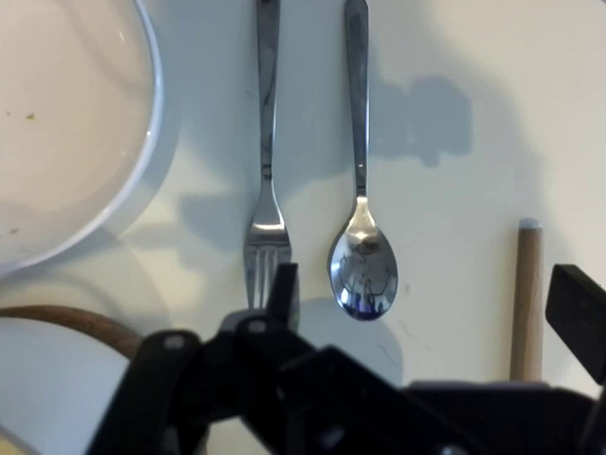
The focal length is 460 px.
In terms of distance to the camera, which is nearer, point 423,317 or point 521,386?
point 521,386

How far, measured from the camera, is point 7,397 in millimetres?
170

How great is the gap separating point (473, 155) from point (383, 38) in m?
0.087

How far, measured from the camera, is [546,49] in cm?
26.9

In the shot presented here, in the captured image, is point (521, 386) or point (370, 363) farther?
point (370, 363)

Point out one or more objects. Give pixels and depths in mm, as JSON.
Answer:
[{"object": "spoon", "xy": [362, 228], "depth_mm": 271}]

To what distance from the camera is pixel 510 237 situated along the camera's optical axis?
0.275 m

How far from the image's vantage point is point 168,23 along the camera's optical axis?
268 millimetres

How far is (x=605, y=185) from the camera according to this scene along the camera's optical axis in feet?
0.897

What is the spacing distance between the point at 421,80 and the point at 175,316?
7.90 inches

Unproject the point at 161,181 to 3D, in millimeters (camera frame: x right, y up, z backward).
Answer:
(-81, 27, -273)

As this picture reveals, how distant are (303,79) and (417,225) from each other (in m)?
0.109

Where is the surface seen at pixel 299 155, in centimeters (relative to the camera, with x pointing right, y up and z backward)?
(-0.2, 4.2, -27.2)

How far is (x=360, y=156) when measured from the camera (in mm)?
269

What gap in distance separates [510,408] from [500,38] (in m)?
0.247

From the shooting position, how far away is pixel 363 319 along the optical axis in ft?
0.827

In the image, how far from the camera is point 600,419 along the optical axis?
0.236ft
